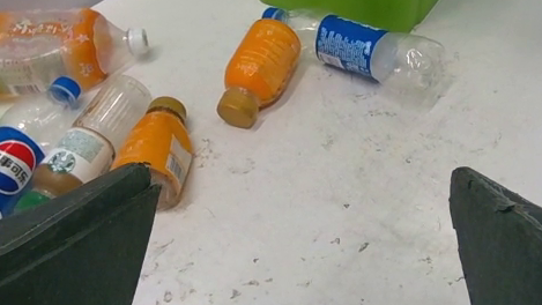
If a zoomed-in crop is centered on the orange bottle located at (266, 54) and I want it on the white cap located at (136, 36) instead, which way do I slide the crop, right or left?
left
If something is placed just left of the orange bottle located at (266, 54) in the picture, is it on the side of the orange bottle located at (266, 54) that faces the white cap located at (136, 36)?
yes
